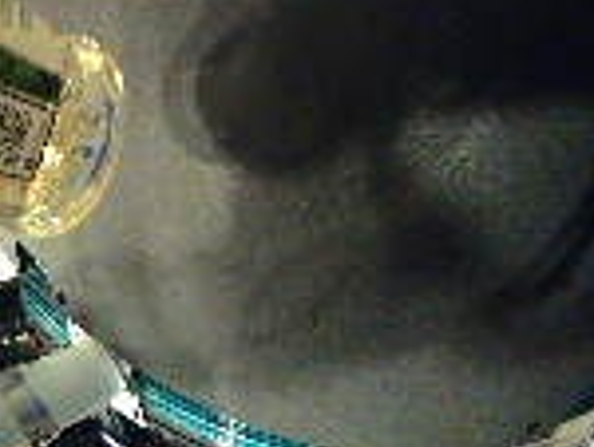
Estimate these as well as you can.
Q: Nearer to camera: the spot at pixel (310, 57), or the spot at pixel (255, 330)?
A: The spot at pixel (310, 57).
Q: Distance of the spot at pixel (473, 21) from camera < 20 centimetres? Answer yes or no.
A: Yes.
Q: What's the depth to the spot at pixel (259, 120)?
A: 13.3 centimetres.
